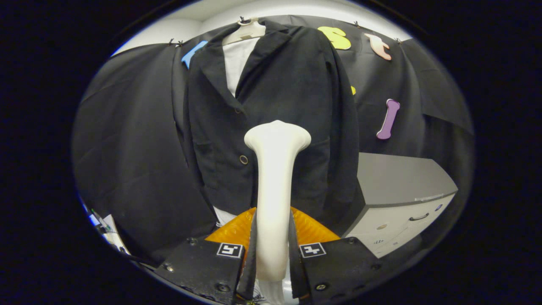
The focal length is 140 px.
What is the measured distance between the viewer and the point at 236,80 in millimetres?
265

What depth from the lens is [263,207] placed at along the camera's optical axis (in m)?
0.118

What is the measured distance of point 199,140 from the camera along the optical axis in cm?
33.8

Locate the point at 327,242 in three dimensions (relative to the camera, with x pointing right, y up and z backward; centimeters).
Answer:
(3.4, -6.6, -6.5)

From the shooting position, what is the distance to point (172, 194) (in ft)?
2.592

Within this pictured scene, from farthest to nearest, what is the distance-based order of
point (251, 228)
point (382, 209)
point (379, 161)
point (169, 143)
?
1. point (169, 143)
2. point (379, 161)
3. point (382, 209)
4. point (251, 228)

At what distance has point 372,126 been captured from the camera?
1.980 ft

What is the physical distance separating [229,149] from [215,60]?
281 mm

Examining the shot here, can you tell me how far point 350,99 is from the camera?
0.231 m

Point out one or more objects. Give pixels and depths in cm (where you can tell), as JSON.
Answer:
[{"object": "garment steamer", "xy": [275, 186], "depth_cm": 12.6}, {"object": "grey cabinet", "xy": [402, 199]}, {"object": "white shirt", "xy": [235, 63], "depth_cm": 25.1}, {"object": "white hanger", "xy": [248, 29]}, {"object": "black jacket", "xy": [280, 106], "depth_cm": 25.3}]

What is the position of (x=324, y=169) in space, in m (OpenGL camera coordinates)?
(0.104, -0.036, -0.273)

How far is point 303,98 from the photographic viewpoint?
0.237m

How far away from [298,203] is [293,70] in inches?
13.32

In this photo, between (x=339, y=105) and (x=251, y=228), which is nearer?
(x=251, y=228)

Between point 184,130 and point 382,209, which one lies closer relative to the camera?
point 382,209

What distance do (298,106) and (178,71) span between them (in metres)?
1.071

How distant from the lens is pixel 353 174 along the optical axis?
0.273 m

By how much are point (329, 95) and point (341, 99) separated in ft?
0.110
